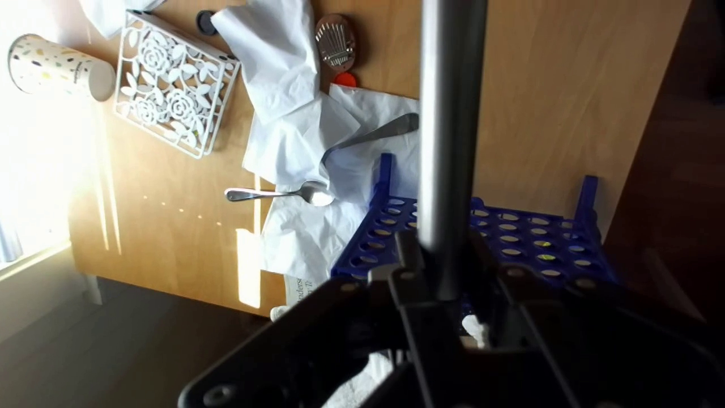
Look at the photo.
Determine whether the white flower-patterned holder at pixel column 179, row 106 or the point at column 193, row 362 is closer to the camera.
the white flower-patterned holder at pixel column 179, row 106
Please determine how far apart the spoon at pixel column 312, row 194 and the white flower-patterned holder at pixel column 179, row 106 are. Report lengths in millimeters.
227 millimeters
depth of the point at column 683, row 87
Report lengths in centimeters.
111 centimeters
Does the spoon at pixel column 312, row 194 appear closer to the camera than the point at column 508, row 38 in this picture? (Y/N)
N
